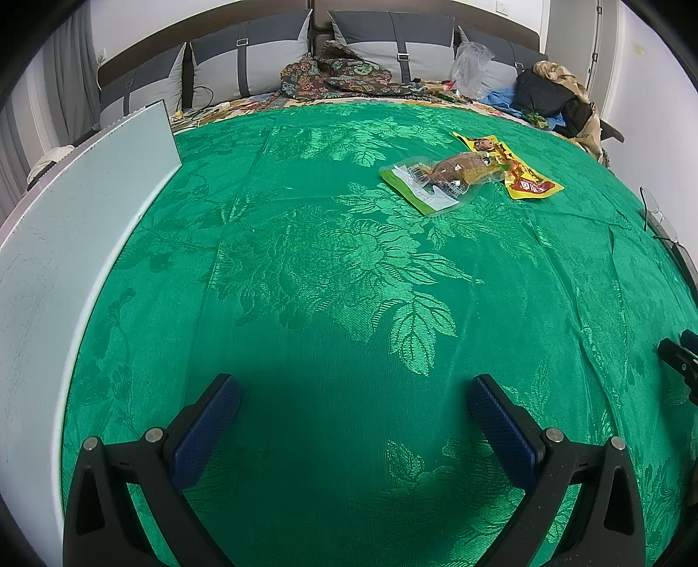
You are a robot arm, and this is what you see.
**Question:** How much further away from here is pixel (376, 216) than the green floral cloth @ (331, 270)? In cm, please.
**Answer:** About 3.0cm.

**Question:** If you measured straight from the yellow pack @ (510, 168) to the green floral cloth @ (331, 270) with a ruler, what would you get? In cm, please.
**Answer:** About 22.9cm.

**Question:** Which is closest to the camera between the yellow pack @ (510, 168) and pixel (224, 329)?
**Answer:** Pixel (224, 329).

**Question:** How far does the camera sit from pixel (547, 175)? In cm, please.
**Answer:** About 25.1cm.

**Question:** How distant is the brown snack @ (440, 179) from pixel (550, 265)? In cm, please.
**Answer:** About 11.1cm.

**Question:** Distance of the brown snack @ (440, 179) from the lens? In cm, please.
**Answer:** About 19.8cm.

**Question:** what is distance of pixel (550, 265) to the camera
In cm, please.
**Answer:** About 15.5cm.

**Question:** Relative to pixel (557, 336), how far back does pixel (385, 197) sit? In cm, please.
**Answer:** About 7.2cm.

